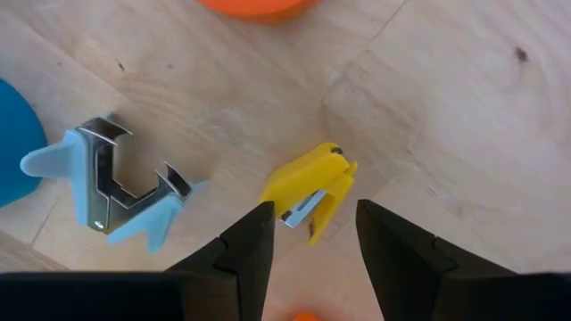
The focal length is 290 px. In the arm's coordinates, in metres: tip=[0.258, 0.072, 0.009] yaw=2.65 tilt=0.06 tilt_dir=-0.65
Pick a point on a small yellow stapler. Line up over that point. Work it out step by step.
Small yellow stapler: at (310, 193)
Where the gripper would land: (313, 200)
Offset right in the picture ≈ -0.002 m
Offset up in the picture ≈ 0.006 m
Picture right, in the arm's axes = (cos(yaw), sin(yaw)) = (cos(2.65), sin(2.65)) = (-0.882, 0.472)
Picture up, in the arm's axes = (-sin(yaw), cos(yaw)) = (-0.472, -0.882)
Move = offset right * picture right + offset up * picture up = -0.002 * (-0.882, 0.472) + 0.006 * (-0.472, -0.882) = (-0.001, -0.006) m
Target = tip + move = (0.258, 0.072) + (-0.001, -0.006) = (0.257, 0.066) m
Distance to move = sqrt((-0.001)^2 + (-0.006)^2) = 0.006 m
Lined up already (within 0.02 m)? 0.006 < 0.02, so yes
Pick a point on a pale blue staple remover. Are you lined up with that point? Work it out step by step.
Pale blue staple remover: at (111, 182)
Where the gripper would land: (313, 200)
Offset right in the picture ≈ -0.080 m
Offset up in the picture ≈ 0.008 m
Picture right, in the arm's axes = (cos(yaw), sin(yaw)) = (cos(2.65), sin(2.65)) = (-0.882, 0.472)
Picture up, in the arm's axes = (-sin(yaw), cos(yaw)) = (-0.472, -0.882)
Move = offset right * picture right + offset up * picture up = -0.080 * (-0.882, 0.472) + 0.008 * (-0.472, -0.882) = (0.067, -0.045) m
Target = tip + move = (0.258, 0.072) + (0.067, -0.045) = (0.325, 0.027) m
Distance to move = sqrt(0.067^2 + (-0.045)^2) = 0.081 m
Lined up (within 0.02 m)? 0.081 >= 0.02, so no
